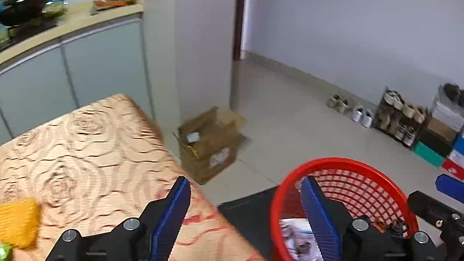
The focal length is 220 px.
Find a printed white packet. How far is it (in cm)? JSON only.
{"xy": [297, 243], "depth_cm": 25.8}
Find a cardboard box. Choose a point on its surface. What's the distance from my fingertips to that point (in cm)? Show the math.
Where the fingertips would meet: pixel (243, 184), depth: about 13.1 cm
Cardboard box: pixel (208, 143), depth: about 97.6 cm
Ahead = object depth - fingertip depth = 97.6 - 13.1 = 84.5 cm
Right of the fingertips: about -15.6 cm
Down from the fingertips: about 4.0 cm
Total distance = sqrt(ahead^2 + right^2 + down^2) = sqrt(84.5^2 + (-15.6)^2 + 4.0^2) = 86.0 cm
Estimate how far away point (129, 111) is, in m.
0.35
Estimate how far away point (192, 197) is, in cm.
23.3
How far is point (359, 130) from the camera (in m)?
1.51
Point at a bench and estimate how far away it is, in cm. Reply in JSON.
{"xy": [106, 153], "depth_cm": 26.8}
